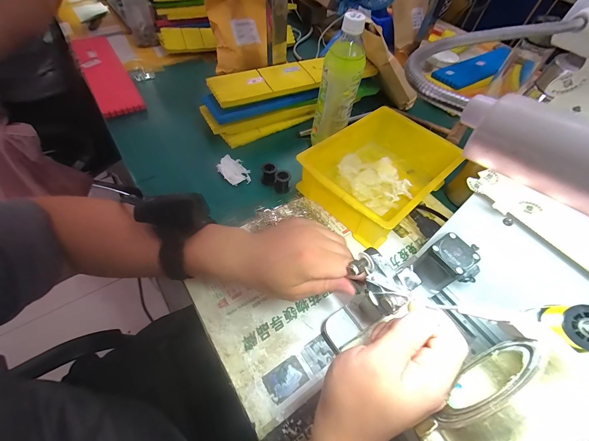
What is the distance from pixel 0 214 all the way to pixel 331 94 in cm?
43.6

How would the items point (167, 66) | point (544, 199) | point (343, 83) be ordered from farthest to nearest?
point (167, 66) > point (343, 83) > point (544, 199)

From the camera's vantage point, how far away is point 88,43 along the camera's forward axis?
26.07 inches

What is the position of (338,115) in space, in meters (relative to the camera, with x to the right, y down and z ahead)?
(0.075, -0.182, 0.460)

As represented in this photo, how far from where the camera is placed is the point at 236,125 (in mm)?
495

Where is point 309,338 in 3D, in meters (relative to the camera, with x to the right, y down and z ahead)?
(0.018, 0.146, 0.328)

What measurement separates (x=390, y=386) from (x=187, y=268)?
22.3cm

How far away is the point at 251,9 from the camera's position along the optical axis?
617mm

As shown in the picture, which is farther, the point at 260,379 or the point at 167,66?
the point at 167,66

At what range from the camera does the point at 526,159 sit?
8.0 cm

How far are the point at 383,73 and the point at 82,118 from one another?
2.604ft

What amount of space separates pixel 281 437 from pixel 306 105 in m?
0.537

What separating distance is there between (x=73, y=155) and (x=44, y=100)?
161 mm

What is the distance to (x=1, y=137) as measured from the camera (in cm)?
68.9

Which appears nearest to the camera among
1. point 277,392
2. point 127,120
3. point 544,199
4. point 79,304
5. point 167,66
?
point 544,199

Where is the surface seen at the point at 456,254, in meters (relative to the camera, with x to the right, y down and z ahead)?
(0.175, 0.036, 0.288)

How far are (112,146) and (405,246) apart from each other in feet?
2.956

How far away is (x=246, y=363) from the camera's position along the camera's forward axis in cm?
30.7

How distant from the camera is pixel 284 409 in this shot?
0.285m

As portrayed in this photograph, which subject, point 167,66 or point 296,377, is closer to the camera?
point 296,377

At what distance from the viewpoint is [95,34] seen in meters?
0.718

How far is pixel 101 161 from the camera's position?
869 mm

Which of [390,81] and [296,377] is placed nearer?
[296,377]
